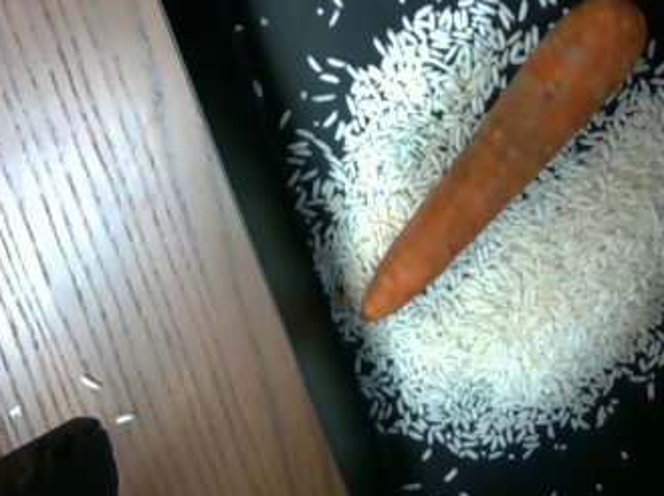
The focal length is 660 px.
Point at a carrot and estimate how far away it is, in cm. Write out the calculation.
Position in the image: (574, 73)
Endpoints: (361, 309), (632, 5)
Span in the image = sqrt((632 - 361)^2 + (309 - 5)^2) = 407 px
Actual span ≈ 12.8 cm
Depth = focal length * actual span / span in the image = 660 * 12.8 / 407 = 20.8 cm
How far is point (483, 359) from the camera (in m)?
0.242
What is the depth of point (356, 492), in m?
0.234
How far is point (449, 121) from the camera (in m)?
0.219
